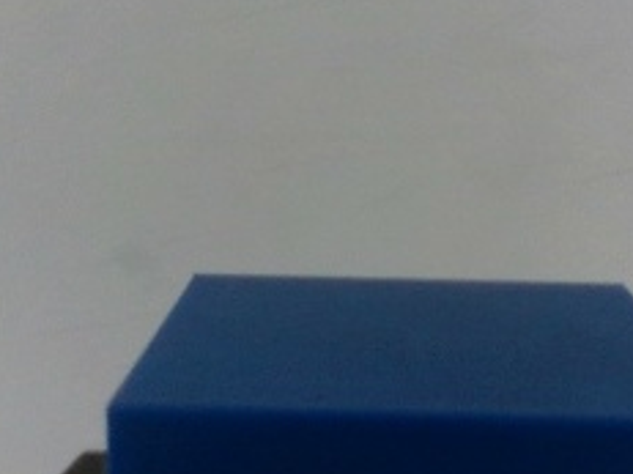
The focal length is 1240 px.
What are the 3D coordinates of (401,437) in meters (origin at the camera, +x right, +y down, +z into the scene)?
(0.007, 0.017, 0.107)

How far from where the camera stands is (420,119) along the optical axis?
10.76 inches

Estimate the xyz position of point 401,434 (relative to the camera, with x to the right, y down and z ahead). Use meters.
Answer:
(0.007, 0.017, 0.107)

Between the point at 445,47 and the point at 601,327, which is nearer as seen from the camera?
the point at 601,327

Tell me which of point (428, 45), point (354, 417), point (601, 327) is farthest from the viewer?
point (428, 45)

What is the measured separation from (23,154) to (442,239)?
0.094m

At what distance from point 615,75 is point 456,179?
42 mm

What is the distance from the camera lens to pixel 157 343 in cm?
20.9

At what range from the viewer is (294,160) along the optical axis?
274 mm

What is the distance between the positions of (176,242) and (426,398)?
170 mm

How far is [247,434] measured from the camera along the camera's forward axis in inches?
4.25

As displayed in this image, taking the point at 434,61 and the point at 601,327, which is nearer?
the point at 601,327

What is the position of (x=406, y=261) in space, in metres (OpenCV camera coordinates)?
(0.020, 0.006, 0.276)

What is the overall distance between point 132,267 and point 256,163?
0.036 m

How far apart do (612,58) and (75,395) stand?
141mm

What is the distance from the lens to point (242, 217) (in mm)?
275

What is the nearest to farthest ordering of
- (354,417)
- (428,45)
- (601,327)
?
(354,417)
(601,327)
(428,45)

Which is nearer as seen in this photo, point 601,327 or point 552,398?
point 552,398

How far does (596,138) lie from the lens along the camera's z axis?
27.3cm

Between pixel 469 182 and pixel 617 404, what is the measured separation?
6.53 inches

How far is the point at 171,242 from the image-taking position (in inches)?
10.86

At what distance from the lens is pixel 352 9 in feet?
0.889

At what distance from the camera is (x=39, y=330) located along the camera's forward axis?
27.7 centimetres
